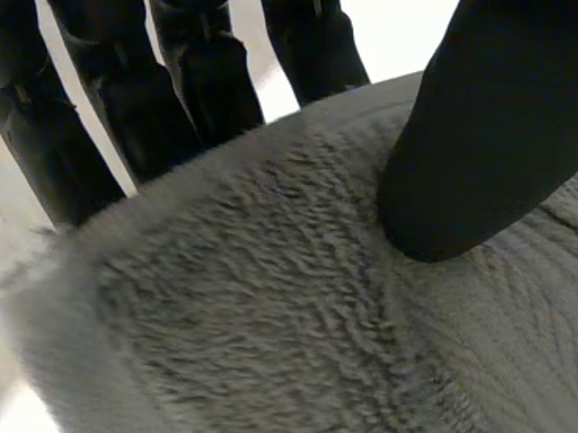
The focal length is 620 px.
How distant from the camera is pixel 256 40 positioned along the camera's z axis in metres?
0.642

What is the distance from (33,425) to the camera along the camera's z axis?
0.493 m

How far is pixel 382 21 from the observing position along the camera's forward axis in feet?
1.698

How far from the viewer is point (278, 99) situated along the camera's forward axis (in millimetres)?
585

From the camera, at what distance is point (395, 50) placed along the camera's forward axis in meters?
0.456
